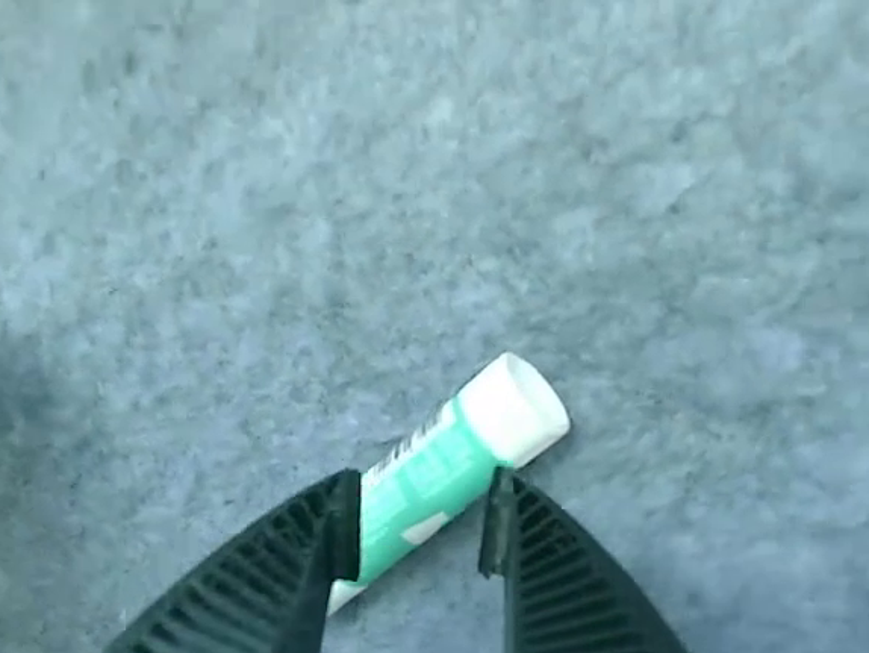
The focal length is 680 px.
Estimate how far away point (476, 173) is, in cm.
14.6
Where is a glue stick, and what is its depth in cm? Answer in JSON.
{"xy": [460, 455], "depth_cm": 14.1}
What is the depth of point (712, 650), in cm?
14.4
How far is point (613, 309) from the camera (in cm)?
14.0
